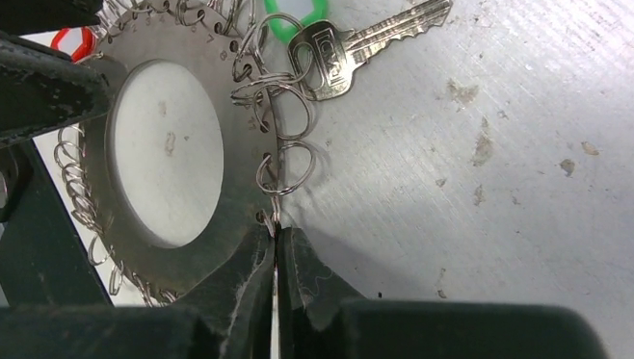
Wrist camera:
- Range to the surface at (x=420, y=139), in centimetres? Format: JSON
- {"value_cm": 12.8}
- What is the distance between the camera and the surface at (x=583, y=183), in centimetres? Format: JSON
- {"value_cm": 10.8}
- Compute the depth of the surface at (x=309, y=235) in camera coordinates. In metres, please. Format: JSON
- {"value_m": 0.154}
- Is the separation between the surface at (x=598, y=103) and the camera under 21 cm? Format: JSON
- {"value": true}
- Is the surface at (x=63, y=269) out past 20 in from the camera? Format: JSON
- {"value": false}
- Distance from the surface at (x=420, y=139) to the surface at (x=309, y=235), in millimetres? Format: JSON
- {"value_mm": 53}
